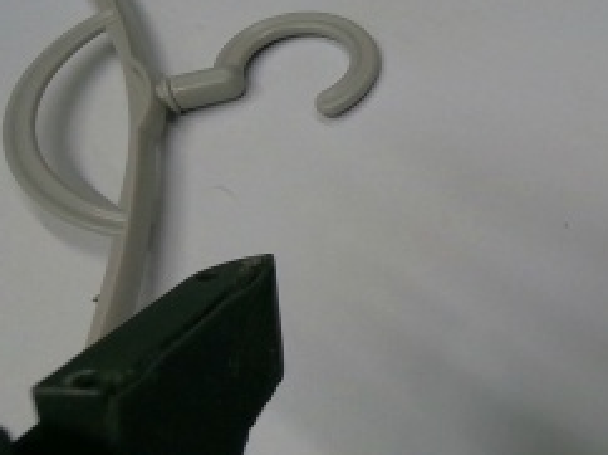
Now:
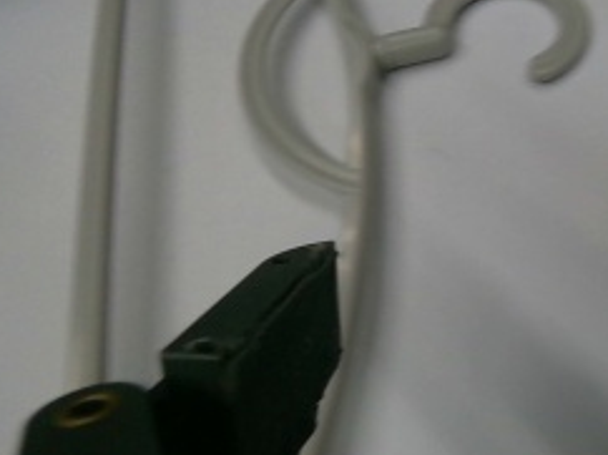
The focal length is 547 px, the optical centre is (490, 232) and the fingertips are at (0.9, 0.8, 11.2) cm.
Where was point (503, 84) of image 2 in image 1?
[294, 120]
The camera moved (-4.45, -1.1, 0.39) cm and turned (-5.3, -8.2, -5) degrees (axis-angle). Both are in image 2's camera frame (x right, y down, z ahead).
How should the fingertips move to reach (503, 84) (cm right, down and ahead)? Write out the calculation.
Match in image 1: (294, 120)
Lens distortion: small
With the camera's turn undone = (294, 120) rotated by (5.3, 8.2, 5) degrees = (387, 58)
Disparity in x = 387 - 503 = -116 px
Pixels from centre = 387 - 490 = -103 px
Depth = (focal length * move right - pixels from centre * move ahead) / disparity = (547 * (-4.45) - (-103) * 0.39) / (-116) = (-2434.15 - (-40.17)) / (-116) = -2393.98 / (-116) = 20.6 cm
Right of the camera = (x - centre x) * depth / focal length = (503 - 490) * 20.6 / 547 = 0.5 cm
Down from the camera = (y - centre y) * depth / focal length = (84 - 232) * 20.6 / 547 = -5.6 cm
From the fingertips = (right, down, depth) - fingertips = (0.5, -5.6, 20.6) - (0.9, 0.8, 11.2) = (-0.4, -6.4, 9.4) cm
Between the fingers? no
